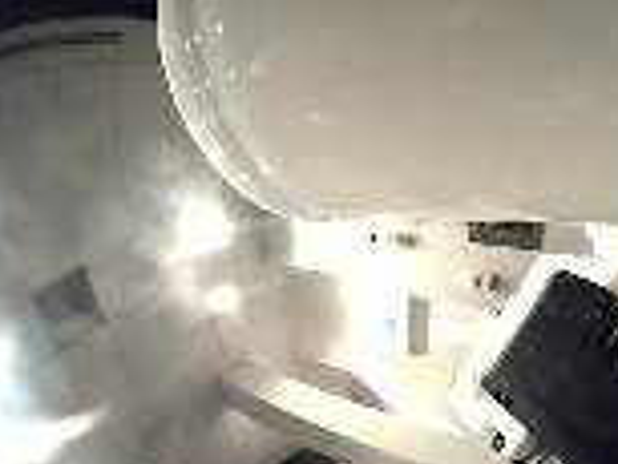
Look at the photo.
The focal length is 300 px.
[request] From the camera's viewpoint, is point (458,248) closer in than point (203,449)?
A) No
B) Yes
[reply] B)
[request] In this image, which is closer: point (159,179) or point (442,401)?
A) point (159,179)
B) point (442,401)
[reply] B)
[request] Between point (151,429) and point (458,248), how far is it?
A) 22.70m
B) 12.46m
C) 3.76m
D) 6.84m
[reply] C)
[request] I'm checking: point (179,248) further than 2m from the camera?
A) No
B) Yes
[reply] B)
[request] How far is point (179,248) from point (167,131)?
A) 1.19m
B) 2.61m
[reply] A)
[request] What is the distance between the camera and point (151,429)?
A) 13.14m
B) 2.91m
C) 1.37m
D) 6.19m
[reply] B)
